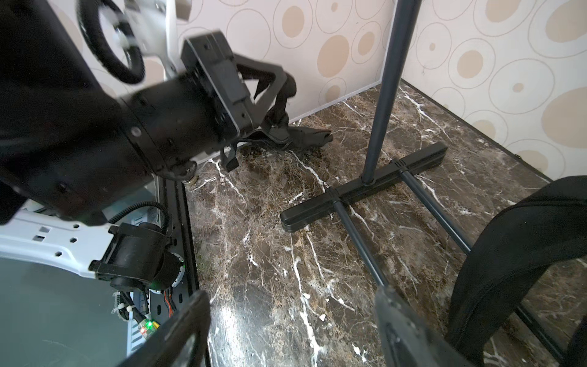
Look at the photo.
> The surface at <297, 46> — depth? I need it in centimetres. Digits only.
52.8
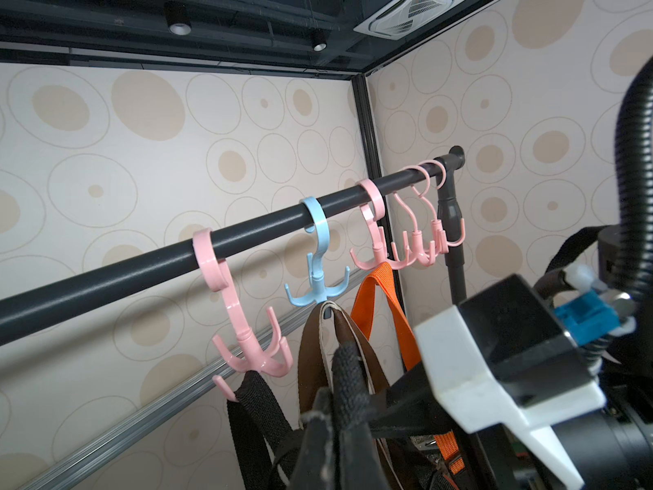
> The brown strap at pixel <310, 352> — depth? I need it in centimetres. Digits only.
26.6
